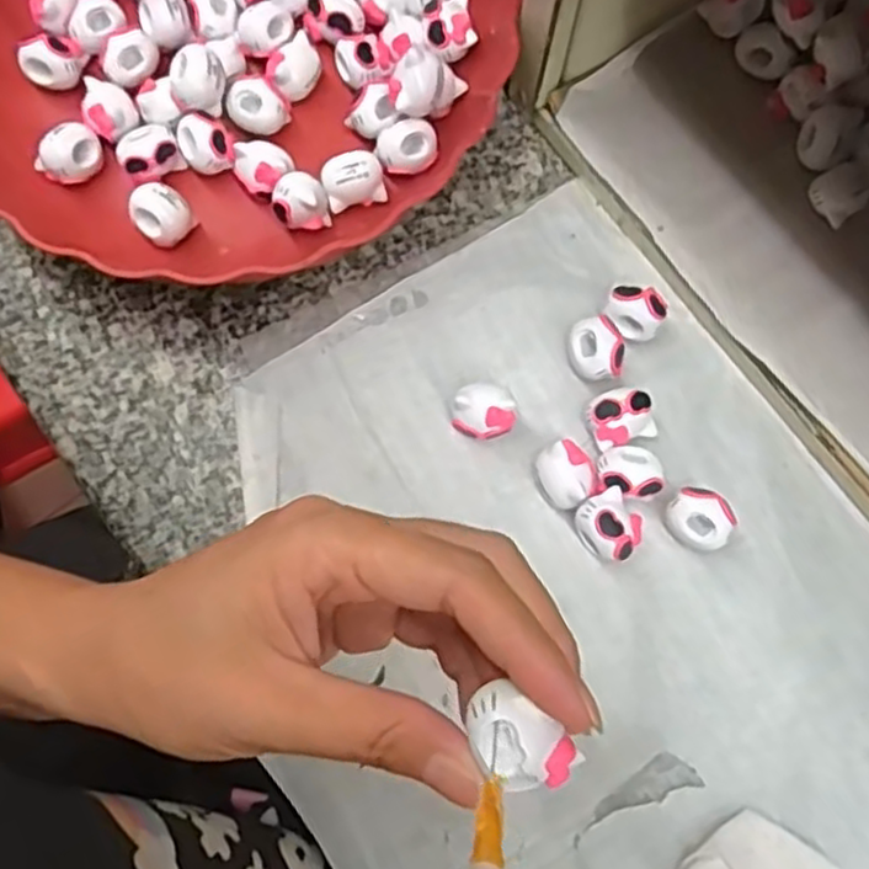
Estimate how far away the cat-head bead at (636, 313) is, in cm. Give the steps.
Edge pixels: (603, 311), (668, 311)
Real size ≈ 2.6 cm
Size in the image = 668 - 603 = 65 px
Focal length ≈ 840 px
Depth = focal length × real size / size in the image = 840 × 2.6 / 65 = 33.6 cm
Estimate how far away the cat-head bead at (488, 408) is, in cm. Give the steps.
Edge pixels: (451, 411), (517, 411)
Real size ≈ 2.6 cm
Size in the image = 517 - 451 = 66 px
Depth = focal length × real size / size in the image = 840 × 2.6 / 66 = 33.1 cm
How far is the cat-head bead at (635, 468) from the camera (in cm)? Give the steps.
Edge pixels: (597, 472), (663, 472)
Real size ≈ 2.6 cm
Size in the image = 663 - 597 = 66 px
Depth = focal length × real size / size in the image = 840 × 2.6 / 66 = 33.1 cm
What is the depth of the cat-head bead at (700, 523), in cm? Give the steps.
Edge pixels: (664, 519), (737, 519)
Real size ≈ 2.8 cm
Size in the image = 737 - 664 = 73 px
Depth = focal length × real size / size in the image = 840 × 2.8 / 73 = 32.2 cm
